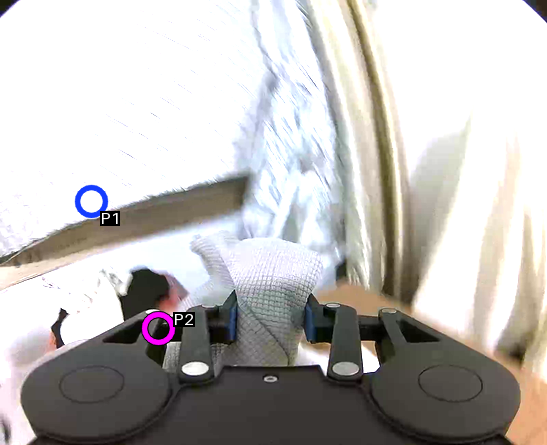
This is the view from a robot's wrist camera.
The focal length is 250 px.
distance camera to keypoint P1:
60 centimeters
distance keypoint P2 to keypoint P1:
71 centimeters
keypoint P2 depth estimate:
8 centimeters
